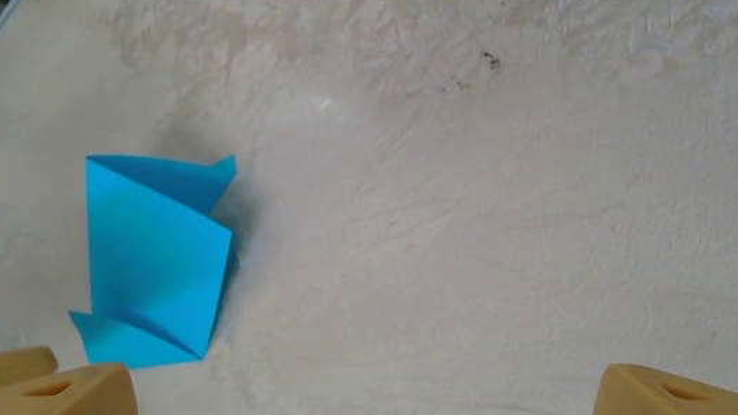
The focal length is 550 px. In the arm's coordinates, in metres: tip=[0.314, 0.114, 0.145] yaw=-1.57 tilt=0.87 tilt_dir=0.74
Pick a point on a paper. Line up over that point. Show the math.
Paper: pixel (155, 264)
Spot straight below the gripper: (599, 325)
Offset right in the image ≈ -0.235 m
Offset up in the image ≈ 0.021 m
Image right, in the arm's axes = (cos(yaw), sin(yaw)) = (cos(-1.57), sin(-1.57)) = (0.001, -1.000)
Image up, in the arm's axes = (-sin(yaw), cos(yaw)) = (1.000, 0.001)
Move = offset right × image right + offset up × image up = -0.235 × (0.001, -1.000) + 0.021 × (1.000, 0.001) = (0.021, 0.235) m
New position = tip + move = (0.314, 0.114) + (0.021, 0.235) = (0.335, 0.349) m
Length of the move = √(0.021² + 0.235²) = 0.236 m
Already lined up (within 0.02 m)? 0.236 ≥ 0.02, so no
